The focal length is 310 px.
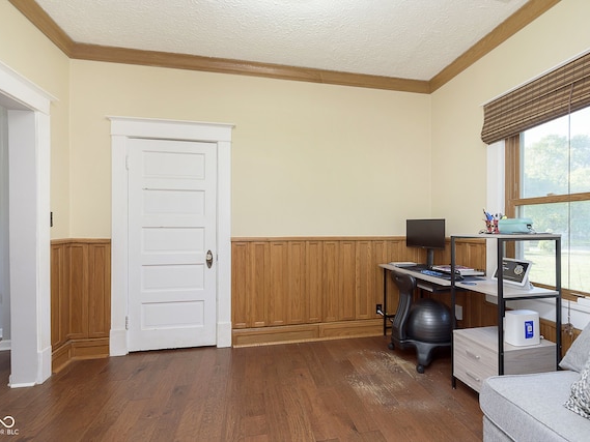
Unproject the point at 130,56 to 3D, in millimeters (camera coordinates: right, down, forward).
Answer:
(-1534, -1541, 2980)

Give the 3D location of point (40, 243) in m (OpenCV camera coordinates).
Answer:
(-1.97, 0.18, 2.51)

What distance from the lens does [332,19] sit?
2458mm

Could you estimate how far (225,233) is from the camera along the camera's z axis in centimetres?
314

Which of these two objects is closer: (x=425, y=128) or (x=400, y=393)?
(x=400, y=393)

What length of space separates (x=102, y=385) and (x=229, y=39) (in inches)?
119

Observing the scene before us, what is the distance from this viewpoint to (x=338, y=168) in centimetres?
338

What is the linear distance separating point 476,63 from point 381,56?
873 mm

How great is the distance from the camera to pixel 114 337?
2968 millimetres

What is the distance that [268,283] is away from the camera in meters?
3.22

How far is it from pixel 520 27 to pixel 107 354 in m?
4.47

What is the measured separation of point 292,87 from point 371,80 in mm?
885

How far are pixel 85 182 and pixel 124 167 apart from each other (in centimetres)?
38

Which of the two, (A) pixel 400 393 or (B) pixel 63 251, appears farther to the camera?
(B) pixel 63 251

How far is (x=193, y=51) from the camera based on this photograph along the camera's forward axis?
2.98 metres

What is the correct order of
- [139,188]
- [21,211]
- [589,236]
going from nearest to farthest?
[589,236] < [21,211] < [139,188]

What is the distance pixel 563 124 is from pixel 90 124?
3.87m

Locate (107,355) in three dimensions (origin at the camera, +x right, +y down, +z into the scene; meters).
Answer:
(-1.73, 1.25, 2.96)

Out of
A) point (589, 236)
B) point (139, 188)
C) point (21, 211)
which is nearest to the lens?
point (589, 236)

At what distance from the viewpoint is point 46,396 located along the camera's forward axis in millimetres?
2286

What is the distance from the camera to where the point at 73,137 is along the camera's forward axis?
9.67ft

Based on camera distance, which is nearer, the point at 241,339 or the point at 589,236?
the point at 589,236

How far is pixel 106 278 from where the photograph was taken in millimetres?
2977
